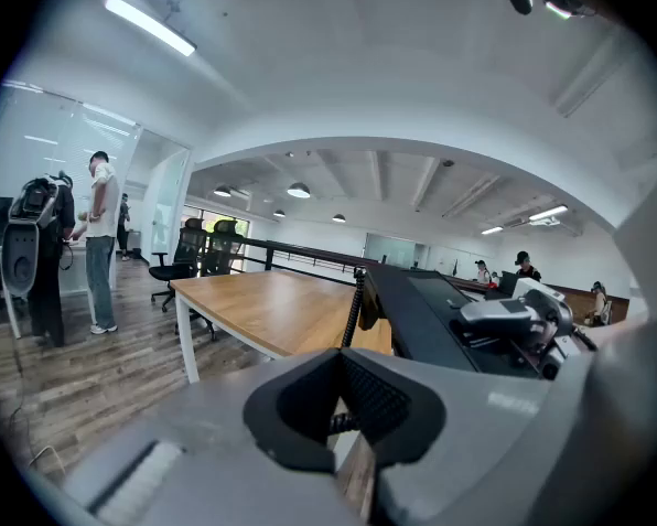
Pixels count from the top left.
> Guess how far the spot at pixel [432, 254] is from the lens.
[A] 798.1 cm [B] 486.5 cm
B
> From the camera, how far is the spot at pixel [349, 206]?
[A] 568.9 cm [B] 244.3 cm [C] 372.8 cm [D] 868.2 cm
A
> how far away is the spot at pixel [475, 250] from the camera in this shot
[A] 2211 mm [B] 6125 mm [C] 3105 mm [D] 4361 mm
D
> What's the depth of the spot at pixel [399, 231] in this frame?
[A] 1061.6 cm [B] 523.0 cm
B
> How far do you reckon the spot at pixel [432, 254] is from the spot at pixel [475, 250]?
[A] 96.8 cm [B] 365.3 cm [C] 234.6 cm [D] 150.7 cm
D
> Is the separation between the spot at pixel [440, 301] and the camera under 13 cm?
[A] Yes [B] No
B
